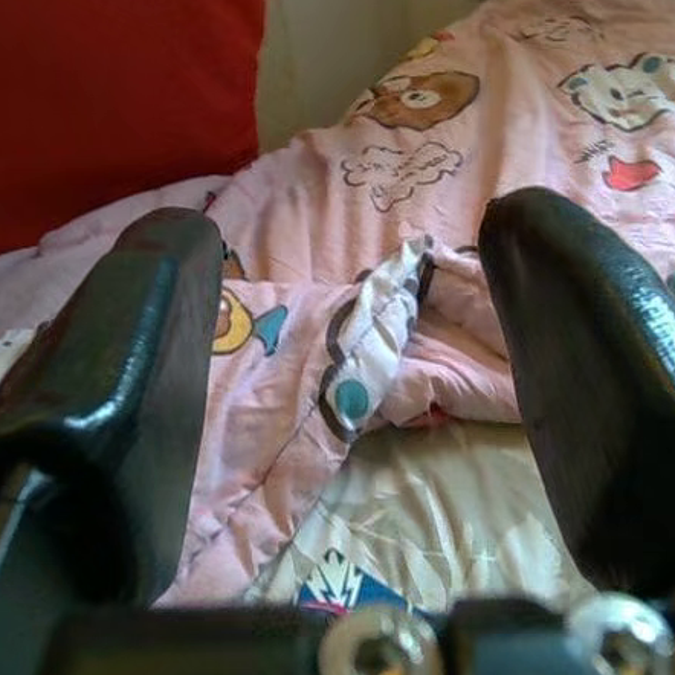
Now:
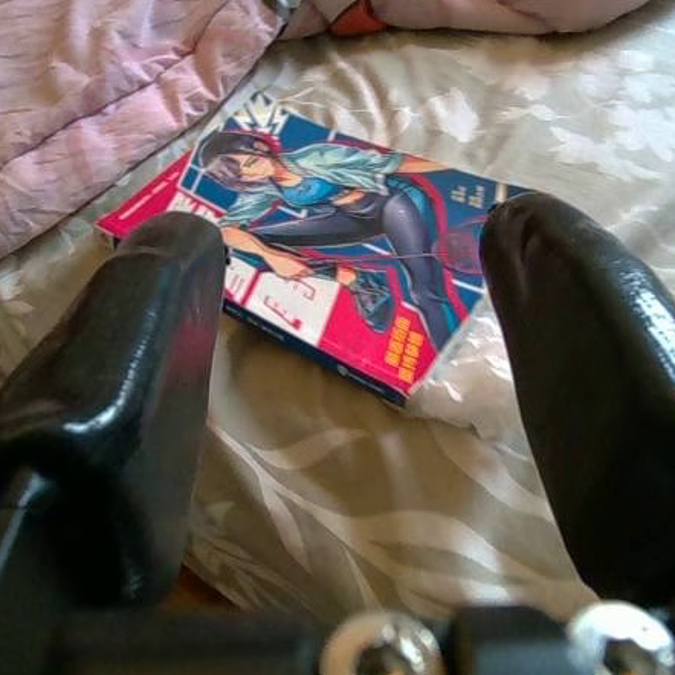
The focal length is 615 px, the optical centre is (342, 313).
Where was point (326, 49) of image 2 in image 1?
[392, 449]
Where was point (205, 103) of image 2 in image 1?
[276, 548]
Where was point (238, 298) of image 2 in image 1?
out of view
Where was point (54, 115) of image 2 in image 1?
hidden
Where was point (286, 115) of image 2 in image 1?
[359, 577]
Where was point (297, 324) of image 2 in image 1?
out of view
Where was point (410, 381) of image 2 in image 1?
out of view
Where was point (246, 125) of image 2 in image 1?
[320, 597]
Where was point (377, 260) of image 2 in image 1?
out of view
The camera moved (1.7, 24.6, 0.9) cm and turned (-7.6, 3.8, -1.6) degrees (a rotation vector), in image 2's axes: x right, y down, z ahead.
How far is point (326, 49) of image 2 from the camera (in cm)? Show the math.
Match in image 1: (392, 449)
Lens distortion: small
Corrected for the turn = (392, 449) rotated by (7.6, -3.8, 1.6) degrees = (348, 366)
Disparity in y = 366 - 49 = 317 px
Pixels from centre = 366 - 313 = 53 px
Depth = (focal length * move down - pixels from centre * move ahead) / disparity = (615 * 24.6 - 53 * 0.9) / 317 = (15129 - 47.7) / 317 = 15081.3 / 317 = 47.6 cm
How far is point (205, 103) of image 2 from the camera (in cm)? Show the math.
Match in image 1: (276, 548)
Lens distortion: small
Corrected for the turn = (276, 548) rotated by (7.6, -3.8, 1.6) degrees = (233, 458)
Disparity in y = 458 - 103 = 355 px
Pixels from centre = 458 - 313 = 145 px
Depth = (focal length * move down - pixels from centre * move ahead) / disparity = (615 * 24.6 - 145 * 0.9) / 355 = (15129 - 130.5) / 355 = 14998.5 / 355 = 42.2 cm
